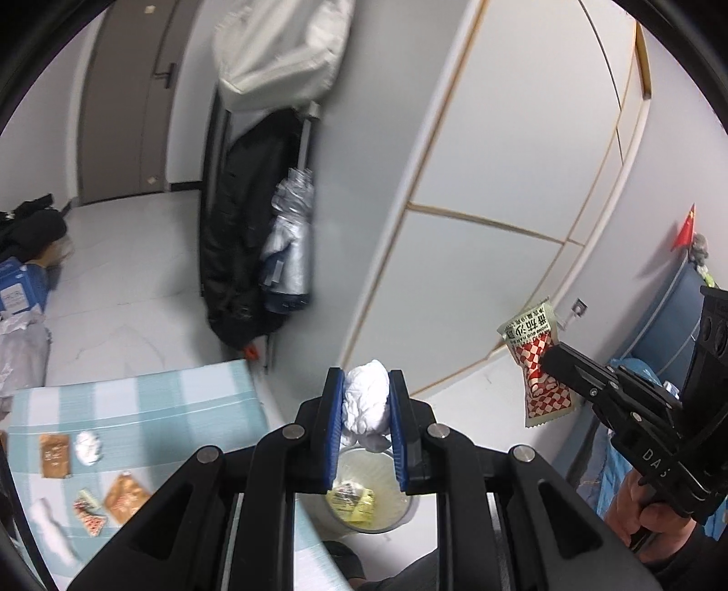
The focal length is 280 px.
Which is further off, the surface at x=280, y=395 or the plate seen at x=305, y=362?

plate not visible

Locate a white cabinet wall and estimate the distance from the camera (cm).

x=477, y=227, 41 centimetres

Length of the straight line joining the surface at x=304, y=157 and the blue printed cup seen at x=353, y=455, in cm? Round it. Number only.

not in this picture

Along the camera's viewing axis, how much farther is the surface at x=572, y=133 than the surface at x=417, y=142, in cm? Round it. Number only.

13

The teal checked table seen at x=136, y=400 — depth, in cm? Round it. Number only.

26

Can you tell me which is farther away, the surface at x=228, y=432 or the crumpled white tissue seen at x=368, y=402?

surface at x=228, y=432

